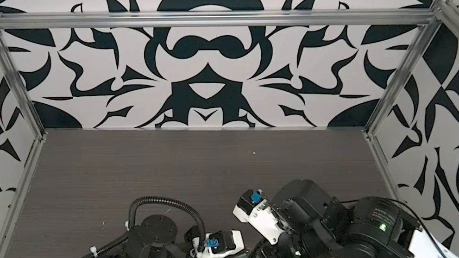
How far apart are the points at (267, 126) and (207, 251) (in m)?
0.817
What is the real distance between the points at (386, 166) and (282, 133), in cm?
36.6
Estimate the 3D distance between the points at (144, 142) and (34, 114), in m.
0.382
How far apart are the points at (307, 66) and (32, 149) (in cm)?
96.9
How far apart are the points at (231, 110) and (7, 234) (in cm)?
81.2
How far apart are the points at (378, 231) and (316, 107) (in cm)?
86.3
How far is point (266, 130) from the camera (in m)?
1.257
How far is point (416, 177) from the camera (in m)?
1.034
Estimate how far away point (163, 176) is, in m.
1.086
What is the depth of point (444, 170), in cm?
93.1
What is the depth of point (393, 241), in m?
0.416
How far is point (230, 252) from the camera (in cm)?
54.9
